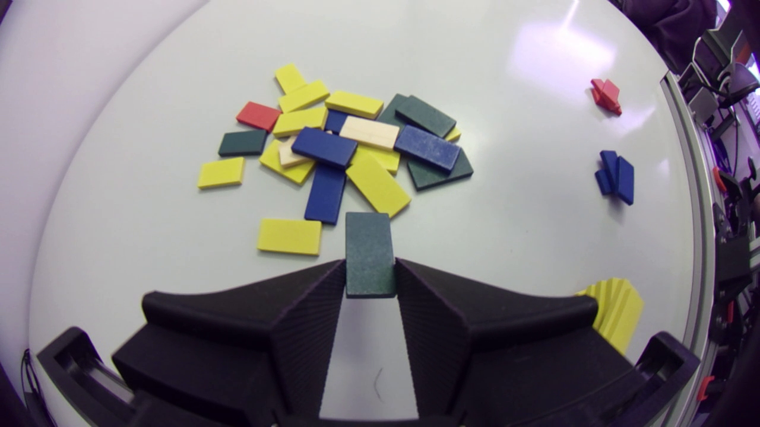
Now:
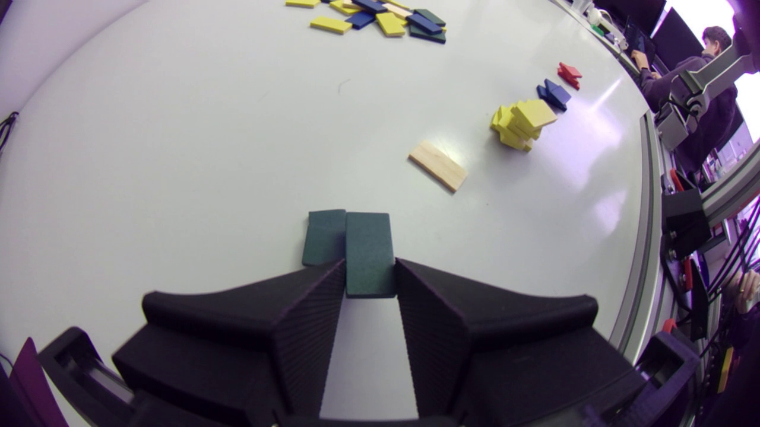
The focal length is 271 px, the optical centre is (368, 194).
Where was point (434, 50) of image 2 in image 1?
[466, 208]
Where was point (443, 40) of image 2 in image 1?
[469, 173]
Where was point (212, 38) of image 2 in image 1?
hidden
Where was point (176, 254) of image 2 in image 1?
out of view
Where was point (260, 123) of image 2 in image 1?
out of view
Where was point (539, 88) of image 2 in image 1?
[600, 177]
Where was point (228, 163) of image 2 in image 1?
out of view
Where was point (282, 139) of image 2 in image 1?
out of view
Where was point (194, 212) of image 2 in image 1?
out of view
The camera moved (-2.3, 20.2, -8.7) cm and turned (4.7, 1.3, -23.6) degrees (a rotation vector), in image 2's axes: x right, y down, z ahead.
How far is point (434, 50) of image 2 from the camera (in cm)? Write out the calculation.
In image 1: (466, 208)
Lens distortion: too large to triangulate
Depth by eye ≈ 25.5 cm
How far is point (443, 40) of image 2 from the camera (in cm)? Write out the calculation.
In image 1: (469, 173)
Lens distortion: too large to triangulate
Depth by eye ≈ 26.3 cm
